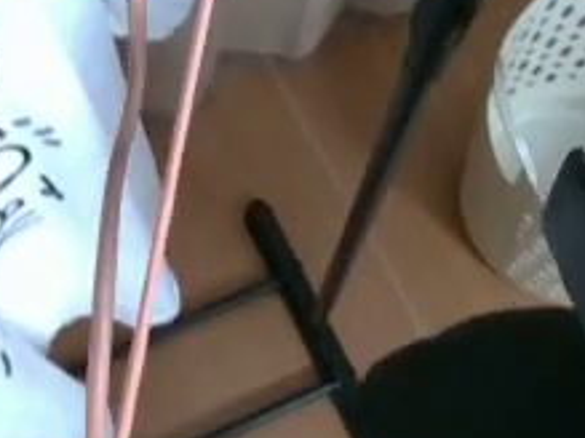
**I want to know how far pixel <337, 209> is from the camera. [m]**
1.33

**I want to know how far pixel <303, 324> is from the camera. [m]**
1.24

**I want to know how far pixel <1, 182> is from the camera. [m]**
0.55

